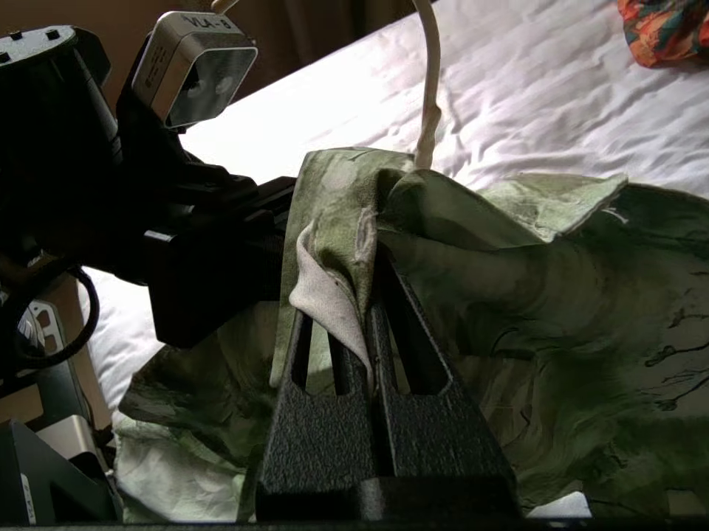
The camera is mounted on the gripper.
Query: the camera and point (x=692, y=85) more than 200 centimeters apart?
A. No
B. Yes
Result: A
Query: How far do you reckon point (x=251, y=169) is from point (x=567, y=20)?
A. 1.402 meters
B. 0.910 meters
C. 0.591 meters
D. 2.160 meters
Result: C
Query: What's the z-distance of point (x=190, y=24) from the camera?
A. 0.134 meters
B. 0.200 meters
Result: B
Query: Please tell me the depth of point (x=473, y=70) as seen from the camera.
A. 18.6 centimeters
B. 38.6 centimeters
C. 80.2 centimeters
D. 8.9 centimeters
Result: C
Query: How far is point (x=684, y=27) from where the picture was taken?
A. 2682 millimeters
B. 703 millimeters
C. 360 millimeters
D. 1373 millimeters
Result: B
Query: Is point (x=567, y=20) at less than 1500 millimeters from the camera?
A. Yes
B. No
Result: A
